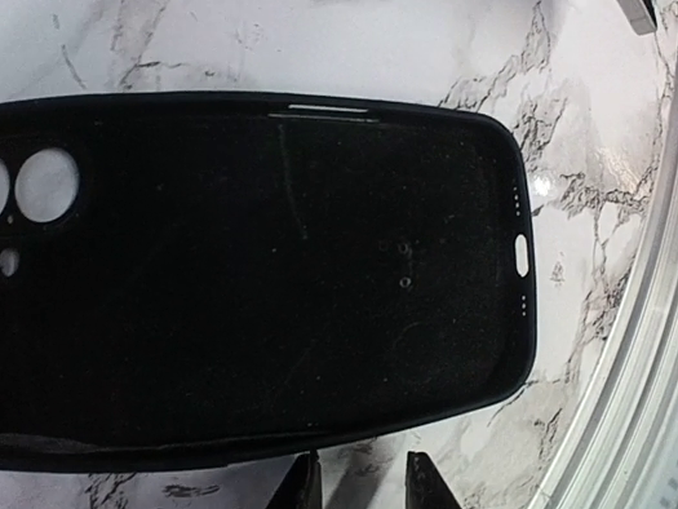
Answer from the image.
- Say the depth of the black phone case at <236, 278>. Measure in metres. Leave out the unit.
= 0.092
- So which is further, the spot at pixel <661, 370> or the spot at pixel <230, 390>?
= spot at pixel <661, 370>
- The spot at pixel <579, 163> or the spot at pixel <306, 273>, which one's closer?
= spot at pixel <306, 273>
- Does the spot at pixel <389, 22> sit beyond the 0.06 metres mark from the camera? Answer yes or no.
= yes
